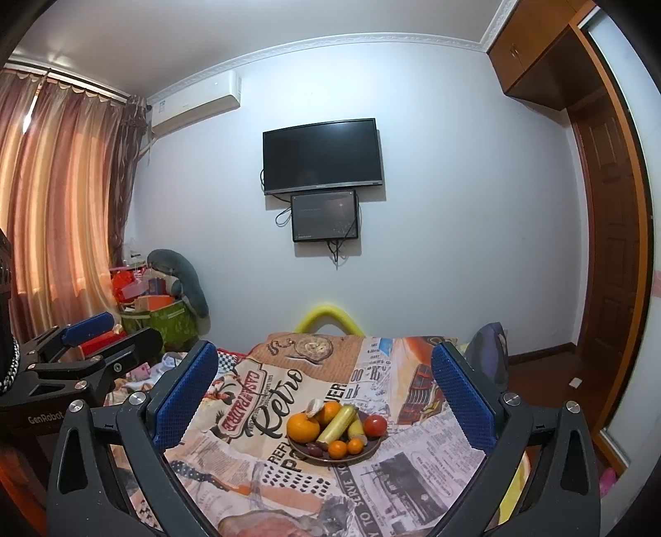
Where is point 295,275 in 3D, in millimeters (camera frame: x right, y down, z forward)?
(-175, 11, 1630)

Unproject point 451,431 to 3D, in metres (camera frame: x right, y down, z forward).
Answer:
(0.271, 0.334, 0.414)

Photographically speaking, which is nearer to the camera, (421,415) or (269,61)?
(421,415)

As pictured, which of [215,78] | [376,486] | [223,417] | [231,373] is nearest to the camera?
[376,486]

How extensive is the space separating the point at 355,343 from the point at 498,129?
1715 mm

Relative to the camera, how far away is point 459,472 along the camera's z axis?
11.87 inches

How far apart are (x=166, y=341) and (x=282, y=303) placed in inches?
32.99

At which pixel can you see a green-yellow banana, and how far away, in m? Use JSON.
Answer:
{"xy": [338, 424], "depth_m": 0.441}

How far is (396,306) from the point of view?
1.548 m

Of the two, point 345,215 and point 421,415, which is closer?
point 421,415

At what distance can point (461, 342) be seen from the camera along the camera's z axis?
1499 mm

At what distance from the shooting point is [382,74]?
4.378 feet

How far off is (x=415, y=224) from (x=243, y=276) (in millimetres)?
1172

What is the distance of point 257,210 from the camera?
1611mm

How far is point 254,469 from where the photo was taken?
0.358 meters

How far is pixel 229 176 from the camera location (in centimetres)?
161.2

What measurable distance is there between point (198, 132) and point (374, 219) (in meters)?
1.503

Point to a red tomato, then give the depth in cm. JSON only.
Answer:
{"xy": [375, 426], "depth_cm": 43.4}

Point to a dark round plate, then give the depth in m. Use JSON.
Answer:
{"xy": [370, 452], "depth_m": 0.404}

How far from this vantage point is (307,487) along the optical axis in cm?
32.0
